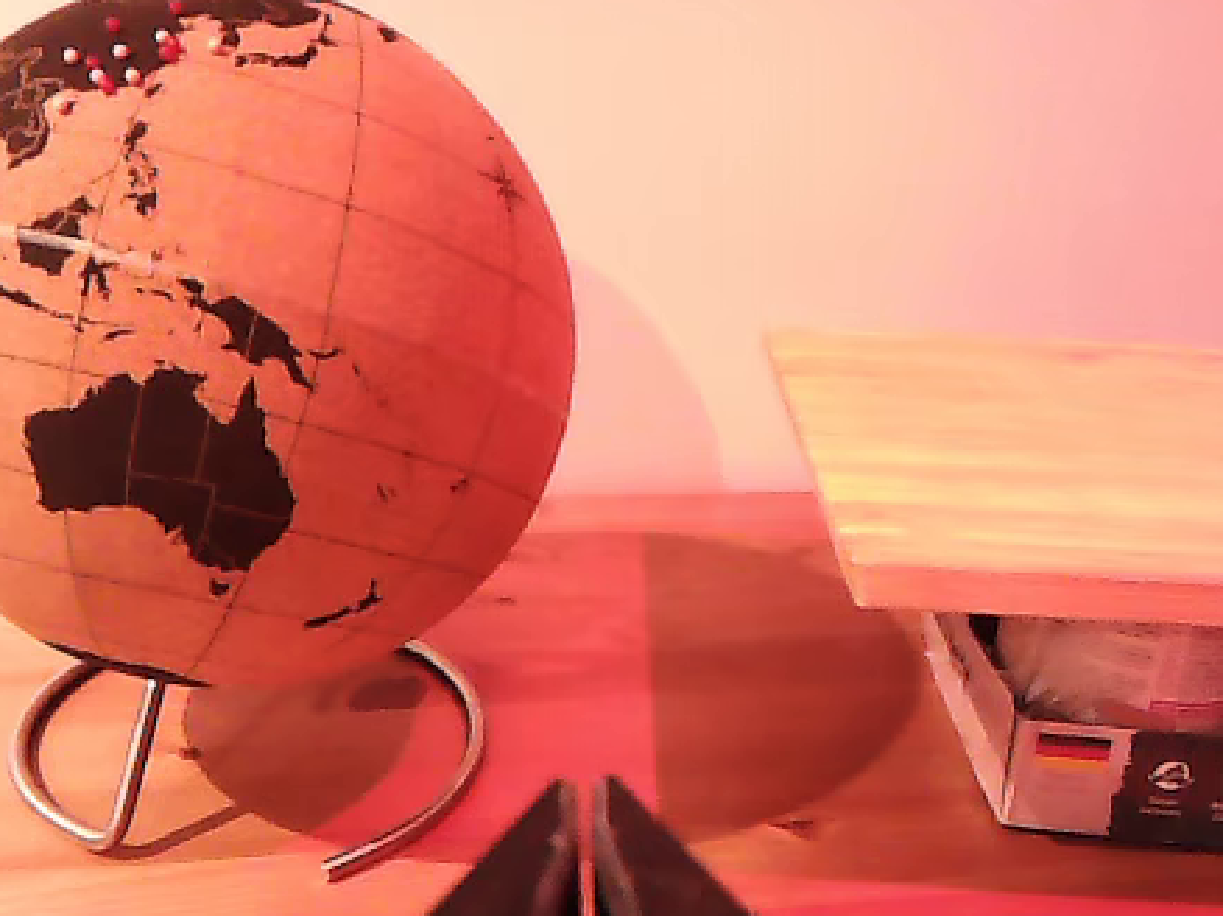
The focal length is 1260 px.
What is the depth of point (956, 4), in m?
0.680
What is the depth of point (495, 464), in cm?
40.0
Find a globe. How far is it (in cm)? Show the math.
Location: (216, 333)
Edge pixels: (40, 21), (389, 651)
Apparent span = sqrt((389 - 40)^2 + (651 - 21)^2) = 720 px
Actual span ≈ 21.7 cm
Depth = focal length * actual span / apparent span = 1260 * 21.7 / 720 = 38.0 cm
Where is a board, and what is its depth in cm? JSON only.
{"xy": [1093, 470], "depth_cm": 48.5}
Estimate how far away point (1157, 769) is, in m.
0.488
